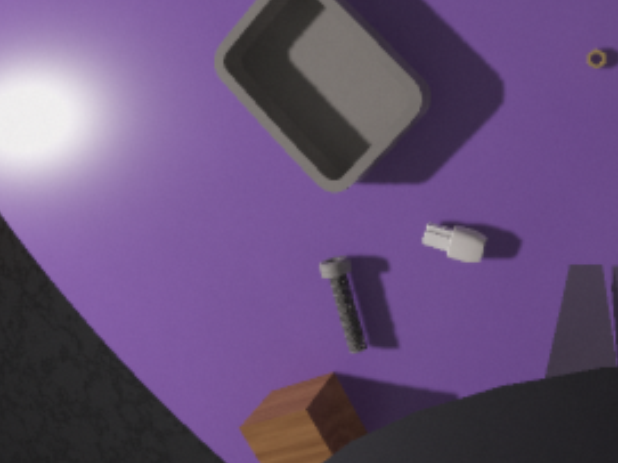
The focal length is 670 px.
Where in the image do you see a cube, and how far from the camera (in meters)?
[302, 429], 0.389 meters

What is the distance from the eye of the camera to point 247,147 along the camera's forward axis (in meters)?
0.413

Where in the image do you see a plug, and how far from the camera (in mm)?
(457, 242), 363 mm

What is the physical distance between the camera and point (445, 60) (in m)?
0.354

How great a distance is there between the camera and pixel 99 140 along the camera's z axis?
458 millimetres

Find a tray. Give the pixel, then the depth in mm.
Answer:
(320, 78), 382 mm

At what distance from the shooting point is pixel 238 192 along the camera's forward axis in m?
0.423

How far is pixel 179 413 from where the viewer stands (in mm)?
490

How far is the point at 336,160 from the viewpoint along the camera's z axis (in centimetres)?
39.0

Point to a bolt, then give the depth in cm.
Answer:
[345,299], 39.8 cm
